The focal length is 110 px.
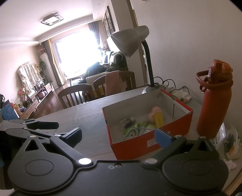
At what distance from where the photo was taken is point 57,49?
3.944 metres

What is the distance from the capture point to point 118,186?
0.040 meters

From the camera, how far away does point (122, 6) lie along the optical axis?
1530 millimetres

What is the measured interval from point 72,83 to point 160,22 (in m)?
3.338

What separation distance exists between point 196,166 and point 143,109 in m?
0.457

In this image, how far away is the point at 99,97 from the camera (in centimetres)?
119.4

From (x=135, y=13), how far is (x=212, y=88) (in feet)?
3.609

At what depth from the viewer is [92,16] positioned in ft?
10.639

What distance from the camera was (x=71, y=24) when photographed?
3.234 m

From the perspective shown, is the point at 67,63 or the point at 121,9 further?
the point at 67,63

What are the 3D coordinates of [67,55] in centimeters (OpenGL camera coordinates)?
(-220.2, 201.6, -417.0)

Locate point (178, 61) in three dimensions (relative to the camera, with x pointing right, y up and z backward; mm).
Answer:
(384, 263, -612)

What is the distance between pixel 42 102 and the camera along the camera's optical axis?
327.8 centimetres

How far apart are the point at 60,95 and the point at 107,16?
2.332m

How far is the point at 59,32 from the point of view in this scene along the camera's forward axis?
3.279m

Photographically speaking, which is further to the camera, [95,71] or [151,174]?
[95,71]

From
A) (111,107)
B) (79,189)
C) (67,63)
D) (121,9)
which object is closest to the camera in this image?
(79,189)

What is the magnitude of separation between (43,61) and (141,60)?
3.972 meters

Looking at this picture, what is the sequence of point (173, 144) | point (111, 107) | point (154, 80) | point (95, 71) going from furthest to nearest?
point (95, 71)
point (154, 80)
point (111, 107)
point (173, 144)

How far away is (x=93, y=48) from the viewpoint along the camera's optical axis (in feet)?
13.936

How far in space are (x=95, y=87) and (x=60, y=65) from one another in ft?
13.624

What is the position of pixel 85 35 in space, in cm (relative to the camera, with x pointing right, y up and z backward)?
(-137.9, 278.0, -395.0)

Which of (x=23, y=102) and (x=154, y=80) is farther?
(x=23, y=102)
